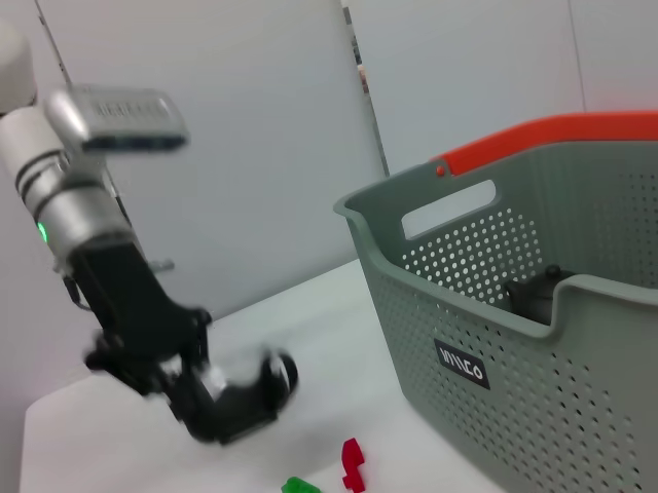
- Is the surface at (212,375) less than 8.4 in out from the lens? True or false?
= false
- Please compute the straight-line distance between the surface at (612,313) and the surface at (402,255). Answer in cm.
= 32
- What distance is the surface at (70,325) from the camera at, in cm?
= 83
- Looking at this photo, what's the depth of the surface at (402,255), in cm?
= 58
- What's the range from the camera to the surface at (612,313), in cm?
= 27
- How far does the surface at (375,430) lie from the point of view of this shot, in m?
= 0.55
